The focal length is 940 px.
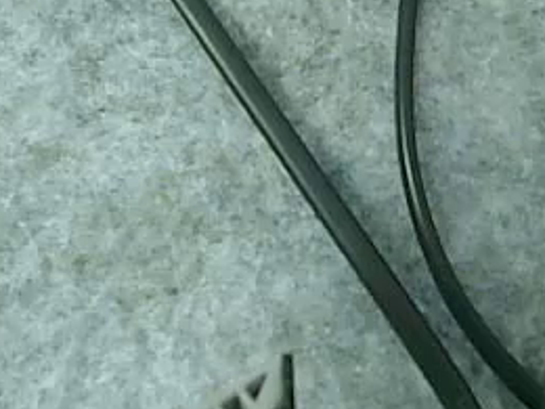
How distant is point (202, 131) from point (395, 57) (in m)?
0.04

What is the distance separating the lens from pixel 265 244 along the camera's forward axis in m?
0.17

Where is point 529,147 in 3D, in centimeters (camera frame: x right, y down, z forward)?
(4.6, -1.0, 16.6)

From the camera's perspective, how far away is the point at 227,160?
0.17 meters

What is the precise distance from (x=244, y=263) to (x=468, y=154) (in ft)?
0.15

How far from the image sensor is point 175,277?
0.563 ft

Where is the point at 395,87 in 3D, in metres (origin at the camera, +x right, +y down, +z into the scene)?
(0.022, -0.021, 0.170)

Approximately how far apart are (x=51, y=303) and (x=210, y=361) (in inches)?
1.20

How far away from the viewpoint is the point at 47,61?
7.26 inches

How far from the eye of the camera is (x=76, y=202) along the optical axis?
178mm

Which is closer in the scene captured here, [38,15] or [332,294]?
[332,294]

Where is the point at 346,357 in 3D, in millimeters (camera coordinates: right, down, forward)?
(13, 27, 163)

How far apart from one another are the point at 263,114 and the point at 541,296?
0.06 meters

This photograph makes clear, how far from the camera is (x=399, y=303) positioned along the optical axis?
160 mm

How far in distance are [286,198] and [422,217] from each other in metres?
0.03

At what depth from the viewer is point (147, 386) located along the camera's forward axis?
16.8 cm

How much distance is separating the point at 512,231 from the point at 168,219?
62mm

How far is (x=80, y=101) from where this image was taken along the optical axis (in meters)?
0.18

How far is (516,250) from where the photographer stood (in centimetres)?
16.2
